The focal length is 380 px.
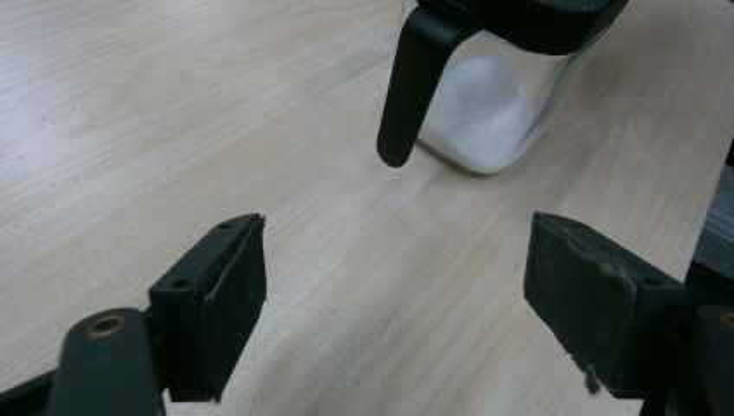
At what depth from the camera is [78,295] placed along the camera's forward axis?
12.9 centimetres

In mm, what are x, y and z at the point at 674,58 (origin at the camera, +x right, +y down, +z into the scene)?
(227, -111, 276)

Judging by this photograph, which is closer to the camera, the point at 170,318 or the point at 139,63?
the point at 170,318

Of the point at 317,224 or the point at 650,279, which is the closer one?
the point at 650,279

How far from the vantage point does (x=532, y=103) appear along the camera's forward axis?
146 mm

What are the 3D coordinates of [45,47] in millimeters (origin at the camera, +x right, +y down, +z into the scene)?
(-177, -88, 205)

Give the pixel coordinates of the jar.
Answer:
(492, 104)

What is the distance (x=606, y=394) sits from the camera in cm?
12.8

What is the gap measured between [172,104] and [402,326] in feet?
0.512

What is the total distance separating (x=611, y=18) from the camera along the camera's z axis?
134mm

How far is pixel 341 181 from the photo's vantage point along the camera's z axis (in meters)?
0.172

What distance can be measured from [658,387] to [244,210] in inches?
5.54

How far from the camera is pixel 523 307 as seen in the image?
0.472 ft

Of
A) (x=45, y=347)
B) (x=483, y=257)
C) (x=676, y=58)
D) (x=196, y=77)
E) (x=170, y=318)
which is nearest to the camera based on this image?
(x=170, y=318)

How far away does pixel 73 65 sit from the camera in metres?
0.199

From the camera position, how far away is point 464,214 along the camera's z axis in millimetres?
168

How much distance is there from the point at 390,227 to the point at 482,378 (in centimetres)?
6.6

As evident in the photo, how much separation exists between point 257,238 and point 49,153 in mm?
138
